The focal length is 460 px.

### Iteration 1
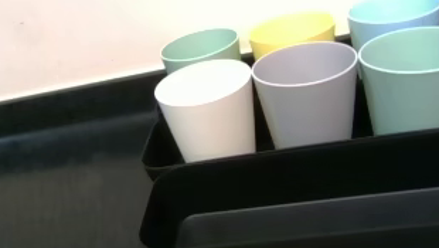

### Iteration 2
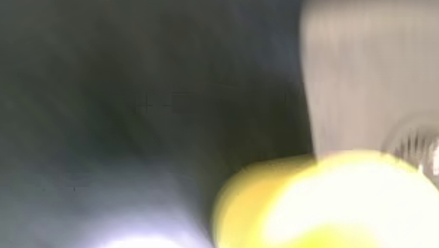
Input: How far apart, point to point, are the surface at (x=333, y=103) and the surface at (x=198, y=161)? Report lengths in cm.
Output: 8.2 centimeters
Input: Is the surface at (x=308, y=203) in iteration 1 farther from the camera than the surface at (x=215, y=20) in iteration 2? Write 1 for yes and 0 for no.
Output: 1
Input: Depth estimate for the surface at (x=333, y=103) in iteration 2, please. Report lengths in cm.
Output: 25.6 centimeters
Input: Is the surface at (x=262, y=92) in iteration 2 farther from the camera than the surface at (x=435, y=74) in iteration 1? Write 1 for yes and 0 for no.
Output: 0
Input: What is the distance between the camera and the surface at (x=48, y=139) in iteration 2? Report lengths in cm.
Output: 21.2 centimeters
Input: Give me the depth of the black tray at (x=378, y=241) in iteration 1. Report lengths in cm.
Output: 25.4 centimeters
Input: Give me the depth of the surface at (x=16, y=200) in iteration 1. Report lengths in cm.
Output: 44.1 centimeters
